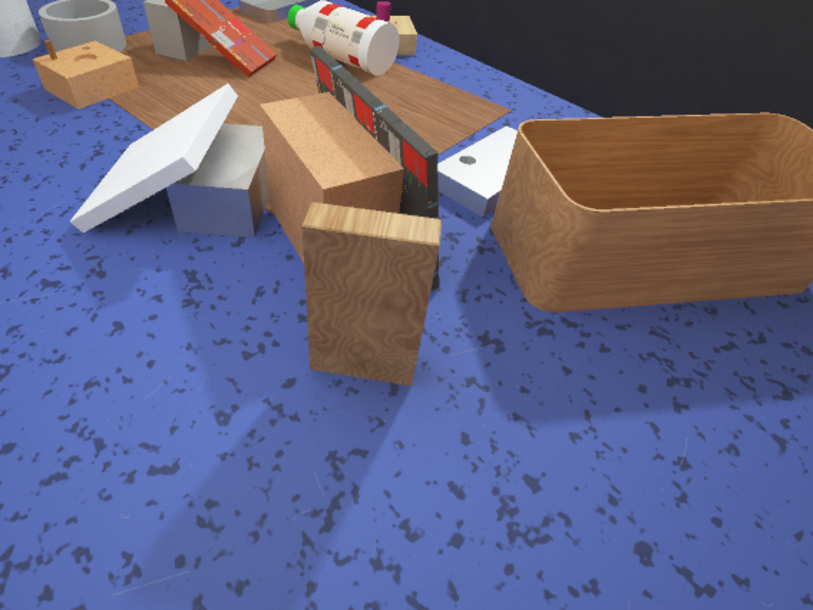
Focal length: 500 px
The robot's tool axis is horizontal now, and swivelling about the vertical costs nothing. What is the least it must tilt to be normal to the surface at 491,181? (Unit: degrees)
90 degrees
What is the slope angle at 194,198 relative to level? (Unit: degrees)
90 degrees
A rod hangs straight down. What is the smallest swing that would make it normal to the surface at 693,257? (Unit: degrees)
90 degrees
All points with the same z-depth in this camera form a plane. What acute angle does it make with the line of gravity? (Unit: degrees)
48 degrees
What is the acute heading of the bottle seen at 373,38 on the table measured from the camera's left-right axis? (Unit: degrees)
39 degrees
